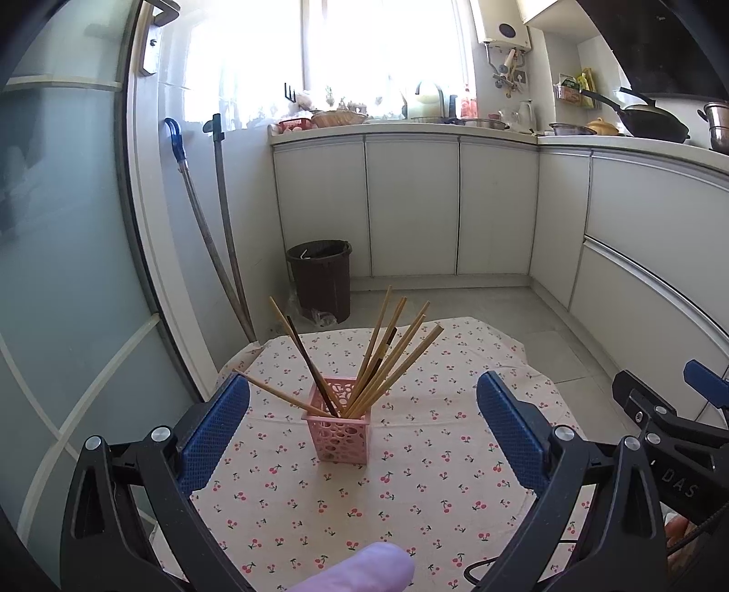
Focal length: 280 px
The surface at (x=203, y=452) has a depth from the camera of 0.067 m.
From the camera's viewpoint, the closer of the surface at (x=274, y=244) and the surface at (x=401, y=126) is the surface at (x=401, y=126).
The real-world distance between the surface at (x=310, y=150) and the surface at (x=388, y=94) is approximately 0.831 m.
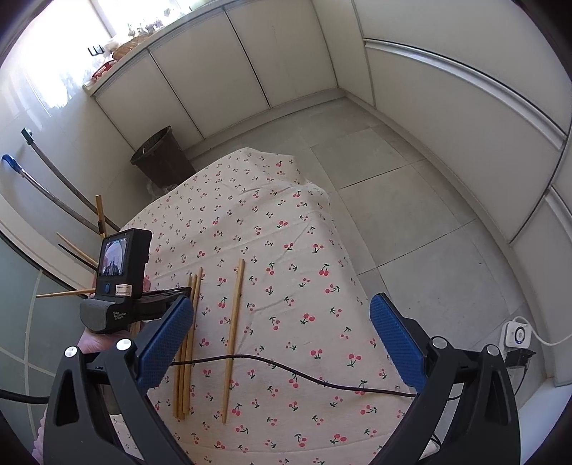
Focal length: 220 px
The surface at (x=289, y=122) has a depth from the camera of 1.077 m.
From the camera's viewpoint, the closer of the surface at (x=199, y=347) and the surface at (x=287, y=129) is the surface at (x=199, y=347).
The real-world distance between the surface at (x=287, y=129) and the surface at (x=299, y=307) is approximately 1.000 m.
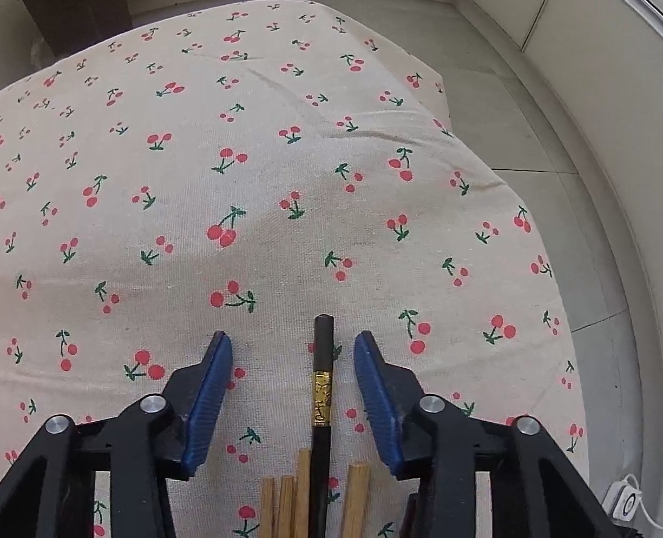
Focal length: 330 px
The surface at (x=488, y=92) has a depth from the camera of 0.605 m.
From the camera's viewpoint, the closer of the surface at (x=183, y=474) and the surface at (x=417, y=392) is the surface at (x=183, y=474).
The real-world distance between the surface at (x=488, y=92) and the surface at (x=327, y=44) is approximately 0.602 m.
